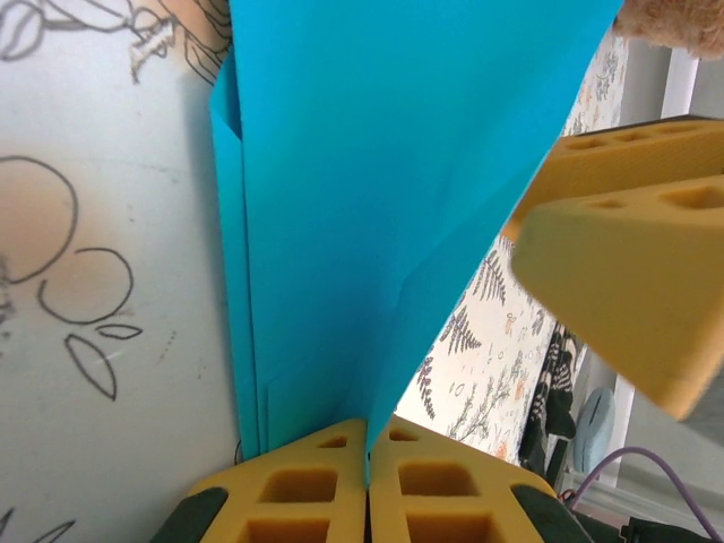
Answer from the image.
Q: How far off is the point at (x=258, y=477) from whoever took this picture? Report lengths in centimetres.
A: I'd estimate 6.7cm.
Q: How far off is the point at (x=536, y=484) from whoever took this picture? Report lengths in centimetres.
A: I'd estimate 6.3cm.
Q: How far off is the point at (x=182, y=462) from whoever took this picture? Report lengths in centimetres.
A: I'd estimate 6.5cm.
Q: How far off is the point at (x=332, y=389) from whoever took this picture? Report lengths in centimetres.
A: I'd estimate 9.0cm.
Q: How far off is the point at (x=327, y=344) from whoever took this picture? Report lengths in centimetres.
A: I'd estimate 8.5cm.
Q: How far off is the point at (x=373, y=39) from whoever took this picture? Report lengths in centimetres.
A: I'd estimate 7.1cm.
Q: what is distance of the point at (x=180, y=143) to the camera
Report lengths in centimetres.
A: It's roughly 5.6cm from the lens.
